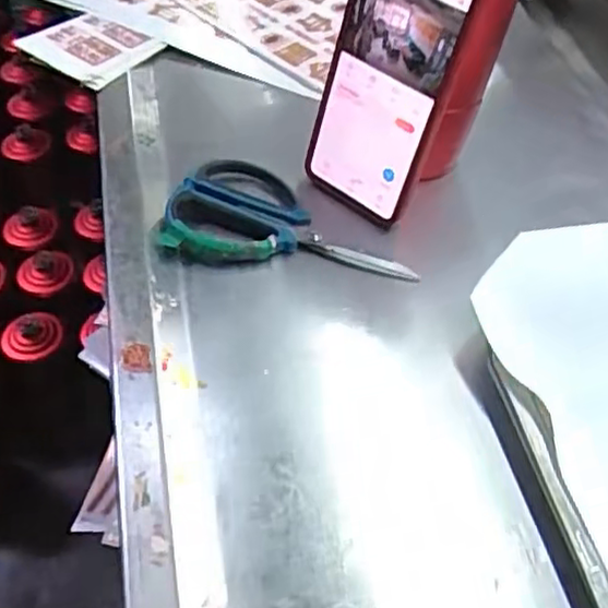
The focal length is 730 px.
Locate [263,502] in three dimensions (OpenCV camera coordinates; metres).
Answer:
(-0.020, 0.098, 0.362)

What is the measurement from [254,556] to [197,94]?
0.399m

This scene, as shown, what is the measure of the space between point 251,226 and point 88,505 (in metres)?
0.301

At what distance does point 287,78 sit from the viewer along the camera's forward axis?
609mm

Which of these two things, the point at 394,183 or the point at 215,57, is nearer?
the point at 394,183

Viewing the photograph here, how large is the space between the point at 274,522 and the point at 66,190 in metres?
0.985

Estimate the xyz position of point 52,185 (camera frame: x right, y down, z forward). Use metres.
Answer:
(-0.416, -0.198, 1.213)

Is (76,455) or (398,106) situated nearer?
(398,106)

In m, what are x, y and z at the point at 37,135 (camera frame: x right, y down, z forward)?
(-0.438, -0.277, 1.202)

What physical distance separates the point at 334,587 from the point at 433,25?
31.3cm

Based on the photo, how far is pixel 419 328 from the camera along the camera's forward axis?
44.1 cm

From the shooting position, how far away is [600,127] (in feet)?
2.054

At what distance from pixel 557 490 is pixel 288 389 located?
14.9 cm

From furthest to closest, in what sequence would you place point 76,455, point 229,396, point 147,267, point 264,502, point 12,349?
point 76,455 > point 12,349 > point 147,267 > point 229,396 > point 264,502

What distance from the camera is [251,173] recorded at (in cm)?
50.6

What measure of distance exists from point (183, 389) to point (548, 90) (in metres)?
0.421

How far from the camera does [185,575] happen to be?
332 millimetres

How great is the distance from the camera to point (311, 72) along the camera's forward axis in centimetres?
61.6

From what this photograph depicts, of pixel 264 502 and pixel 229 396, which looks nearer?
pixel 264 502

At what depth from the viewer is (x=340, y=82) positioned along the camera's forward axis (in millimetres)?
477

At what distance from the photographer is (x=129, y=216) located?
471 millimetres

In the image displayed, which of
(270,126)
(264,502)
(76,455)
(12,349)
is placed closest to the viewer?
(264,502)

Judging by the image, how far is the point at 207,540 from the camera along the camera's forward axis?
13.66 inches
